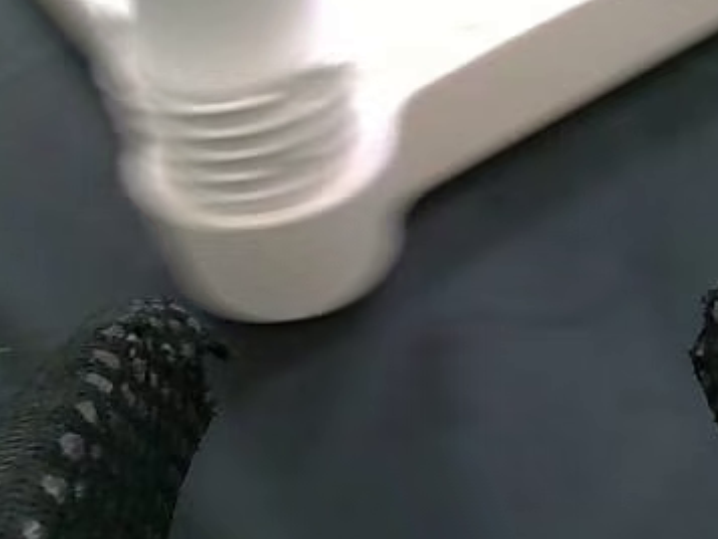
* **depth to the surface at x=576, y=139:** 20.8 cm
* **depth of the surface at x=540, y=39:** 19.2 cm
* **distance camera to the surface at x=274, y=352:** 16.9 cm
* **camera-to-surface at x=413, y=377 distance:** 16.4 cm
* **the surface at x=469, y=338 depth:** 17.0 cm
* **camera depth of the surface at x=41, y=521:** 6.3 cm
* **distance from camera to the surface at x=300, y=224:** 15.8 cm
